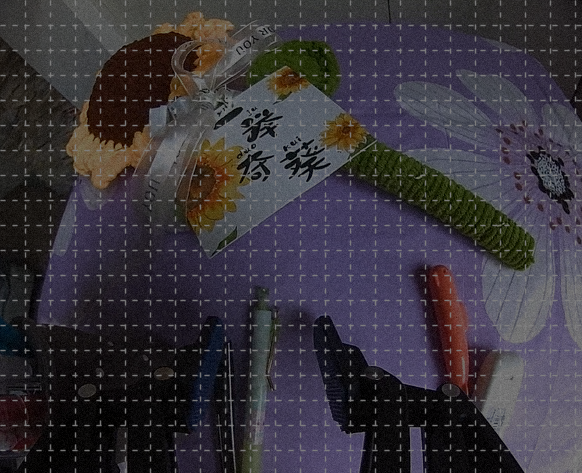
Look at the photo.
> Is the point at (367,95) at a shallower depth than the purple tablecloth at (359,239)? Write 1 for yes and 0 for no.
0
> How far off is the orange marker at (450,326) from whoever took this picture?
4.1 inches, roughly.
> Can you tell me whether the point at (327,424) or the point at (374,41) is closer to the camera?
The point at (327,424) is closer to the camera.
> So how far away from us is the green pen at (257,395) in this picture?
Looks like 4.5 inches.
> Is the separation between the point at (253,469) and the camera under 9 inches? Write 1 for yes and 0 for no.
1
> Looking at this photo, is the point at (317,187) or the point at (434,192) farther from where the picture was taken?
The point at (317,187) is further away.
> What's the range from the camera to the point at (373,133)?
6.4 inches from the camera.
